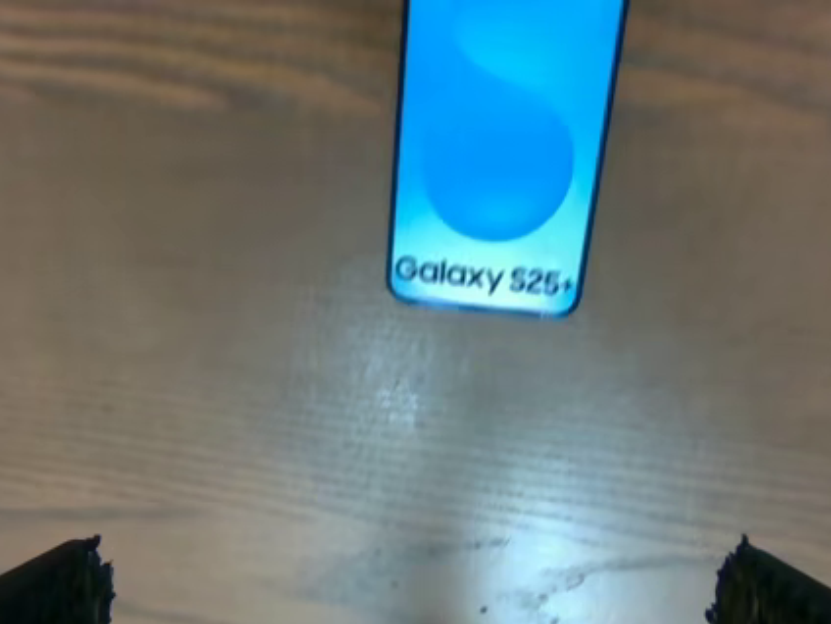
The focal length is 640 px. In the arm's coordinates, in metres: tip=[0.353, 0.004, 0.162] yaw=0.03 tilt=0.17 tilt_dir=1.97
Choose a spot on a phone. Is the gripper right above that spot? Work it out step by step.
Phone: pixel (500, 146)
Going straight down, the gripper lands at: (441, 312)
Gap right in the image ≈ 0.020 m
Gap up in the image ≈ 0.064 m
Image right, in the arm's axes = (cos(yaw), sin(yaw)) = (cos(0.03), sin(0.03)) = (1.000, 0.030)
Image up, in the arm's axes = (-sin(yaw), cos(yaw)) = (-0.030, 1.000)
Move = gap right × image right + gap up × image up = 0.020 × (1.000, 0.030) + 0.064 × (-0.030, 1.000) = (0.018, 0.065) m
Target = tip + move = (0.353, 0.004) + (0.018, 0.065) = (0.371, 0.069) m
Distance to move = √(0.018² + 0.065²) = 0.067 m
Lined up (within 0.02 m)? 0.067 ≥ 0.02, so no
